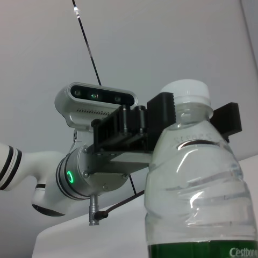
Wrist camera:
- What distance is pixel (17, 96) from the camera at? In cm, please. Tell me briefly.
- Around 70.3 cm.
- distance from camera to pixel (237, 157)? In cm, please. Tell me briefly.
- About 80.6 cm from the camera.
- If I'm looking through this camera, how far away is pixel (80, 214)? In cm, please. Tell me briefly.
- Looks like 76.6 cm.
